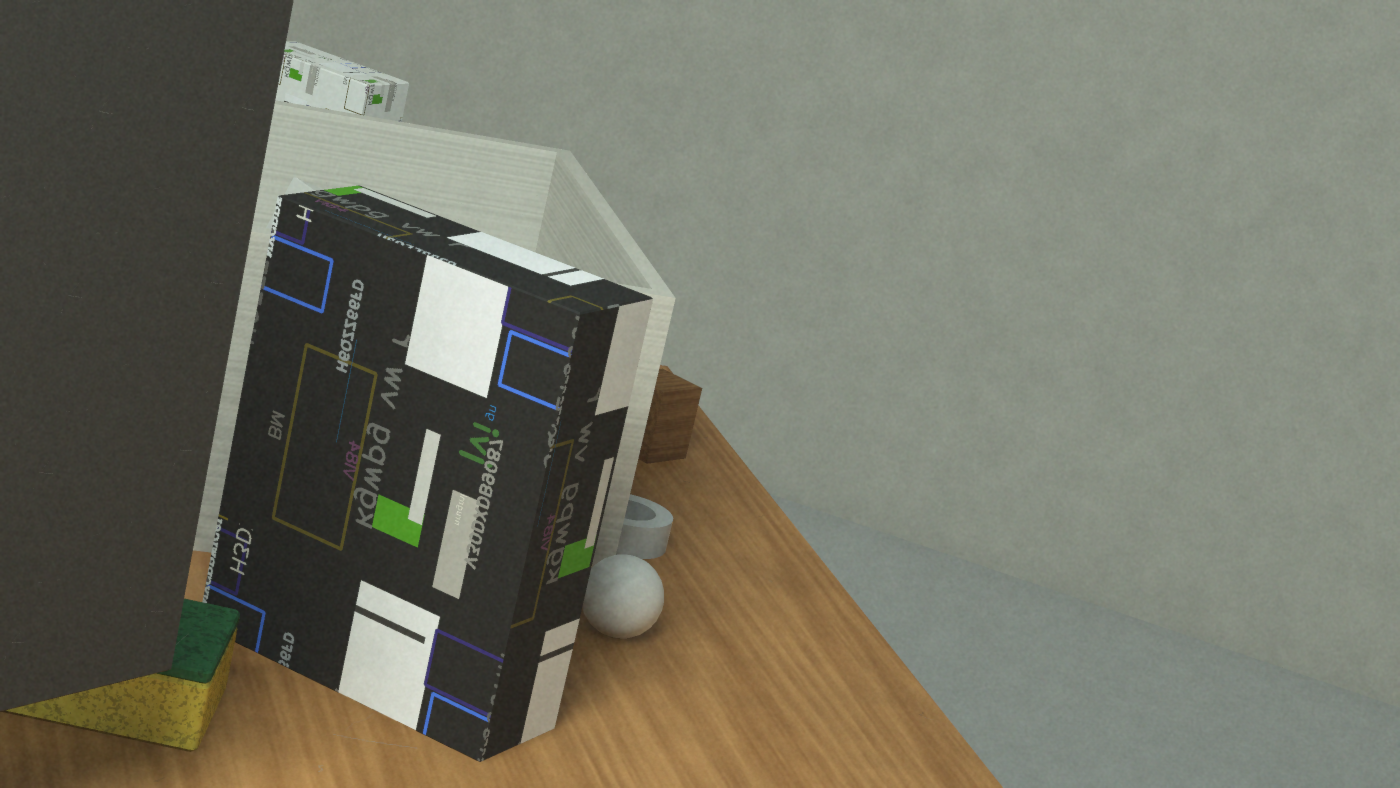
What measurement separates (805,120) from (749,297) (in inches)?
12.06

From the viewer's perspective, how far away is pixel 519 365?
45.58 inches

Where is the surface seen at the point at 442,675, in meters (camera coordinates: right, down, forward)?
(-0.116, 0.126, 1.203)

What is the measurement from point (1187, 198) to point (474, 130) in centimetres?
119.3

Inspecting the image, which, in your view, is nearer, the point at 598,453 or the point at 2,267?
the point at 2,267

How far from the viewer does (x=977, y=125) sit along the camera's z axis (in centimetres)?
417.3

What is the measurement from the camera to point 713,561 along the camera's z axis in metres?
1.513

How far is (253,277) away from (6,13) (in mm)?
451

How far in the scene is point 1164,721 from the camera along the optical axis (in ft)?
12.629

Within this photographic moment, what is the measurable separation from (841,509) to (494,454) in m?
3.229

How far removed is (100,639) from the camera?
1.010 metres

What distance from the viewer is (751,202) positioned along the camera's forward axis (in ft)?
14.198

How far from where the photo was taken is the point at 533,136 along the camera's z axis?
443.7cm

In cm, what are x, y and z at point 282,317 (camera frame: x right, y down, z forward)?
(-19.0, -3.5, 122.0)

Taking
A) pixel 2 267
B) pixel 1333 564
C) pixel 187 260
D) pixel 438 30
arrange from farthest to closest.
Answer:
1. pixel 438 30
2. pixel 1333 564
3. pixel 187 260
4. pixel 2 267

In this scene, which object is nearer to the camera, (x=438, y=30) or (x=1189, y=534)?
(x=1189, y=534)

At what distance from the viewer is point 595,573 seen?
1.360 m

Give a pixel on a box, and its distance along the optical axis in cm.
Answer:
[422, 464], 119.2 cm
